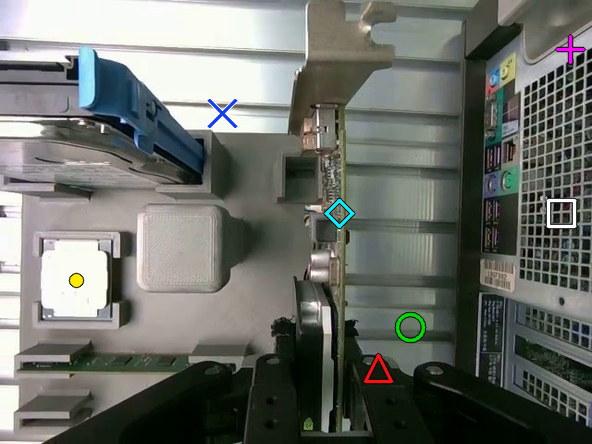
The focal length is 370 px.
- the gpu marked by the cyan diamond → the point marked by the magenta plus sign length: 0.15m
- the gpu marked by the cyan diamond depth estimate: 0.13m
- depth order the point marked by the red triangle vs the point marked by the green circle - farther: the point marked by the green circle
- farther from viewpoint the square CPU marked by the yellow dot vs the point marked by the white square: the square CPU marked by the yellow dot
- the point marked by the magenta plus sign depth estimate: 0.18m
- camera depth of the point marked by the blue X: 0.26m
